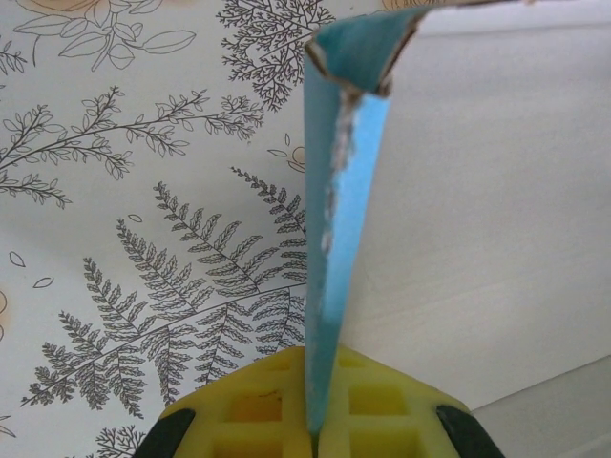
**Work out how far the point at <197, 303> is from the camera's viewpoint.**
14.1 centimetres

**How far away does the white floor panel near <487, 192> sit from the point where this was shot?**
13.1 centimetres

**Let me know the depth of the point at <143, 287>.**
13.8 centimetres

